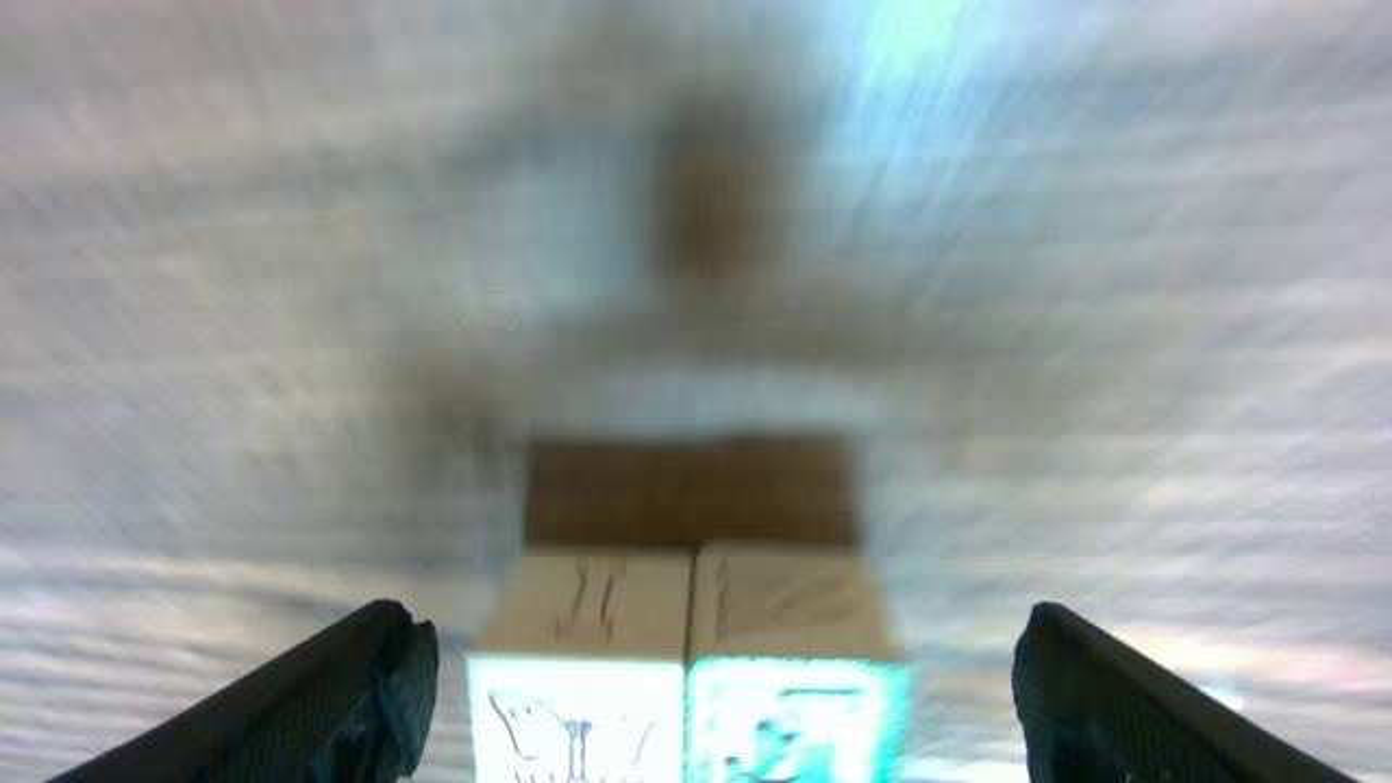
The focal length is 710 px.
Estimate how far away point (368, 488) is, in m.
0.13
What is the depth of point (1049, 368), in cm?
11.6
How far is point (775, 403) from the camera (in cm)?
11.9
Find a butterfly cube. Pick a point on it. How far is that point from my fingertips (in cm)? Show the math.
Where the fingertips would meet: pixel (690, 642), depth ≈ 9.5 cm
Butterfly cube: pixel (577, 660), depth ≈ 10.2 cm
Ahead = object depth - fingertip depth = 10.2 - 9.5 = 0.7 cm
Right of the fingertips ≈ -1.6 cm
Down from the fingertips ≈ 0.5 cm
Straight-line distance = √(ahead² + right² + down²) = √(0.7² + (-1.6)² + 0.5²) = 1.8 cm
